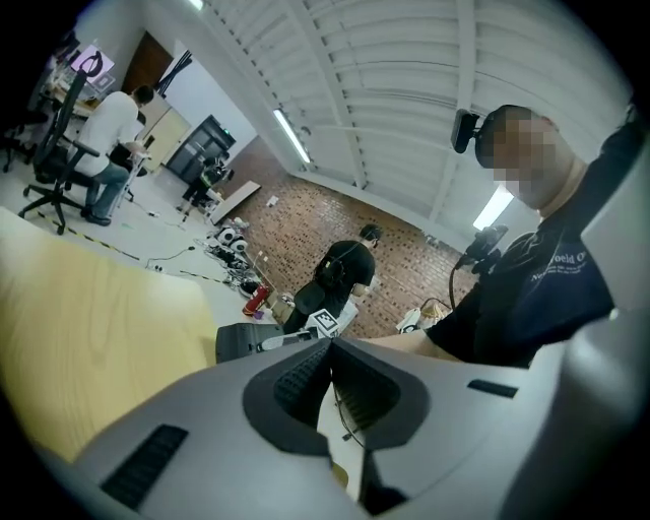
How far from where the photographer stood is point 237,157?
20.751 feet

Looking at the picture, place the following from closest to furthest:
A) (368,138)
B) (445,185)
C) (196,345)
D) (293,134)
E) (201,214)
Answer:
(196,345)
(445,185)
(368,138)
(293,134)
(201,214)

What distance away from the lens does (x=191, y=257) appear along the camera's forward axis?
66.43 inches

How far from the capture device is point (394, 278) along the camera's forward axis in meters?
2.174

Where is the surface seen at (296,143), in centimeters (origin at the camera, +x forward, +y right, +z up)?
(241.6, -59.5, 219.2)

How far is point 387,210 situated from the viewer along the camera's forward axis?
8.401 ft

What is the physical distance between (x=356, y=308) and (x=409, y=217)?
1734mm

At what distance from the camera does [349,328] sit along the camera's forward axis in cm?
215.8

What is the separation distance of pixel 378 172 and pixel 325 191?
125.3 centimetres

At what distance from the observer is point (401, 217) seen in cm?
242.5

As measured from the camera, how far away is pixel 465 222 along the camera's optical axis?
1.905 meters

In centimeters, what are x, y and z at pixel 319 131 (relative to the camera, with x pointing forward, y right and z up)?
(236.4, -16.2, 243.0)

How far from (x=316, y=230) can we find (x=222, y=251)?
6.003 feet

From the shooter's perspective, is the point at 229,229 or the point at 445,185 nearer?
the point at 445,185

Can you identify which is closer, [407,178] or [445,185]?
[445,185]

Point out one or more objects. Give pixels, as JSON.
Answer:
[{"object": "table", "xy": [91, 334]}, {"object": "calculator", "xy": [239, 341]}]

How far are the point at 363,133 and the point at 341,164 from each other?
1.029 metres

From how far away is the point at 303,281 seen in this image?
8.823ft
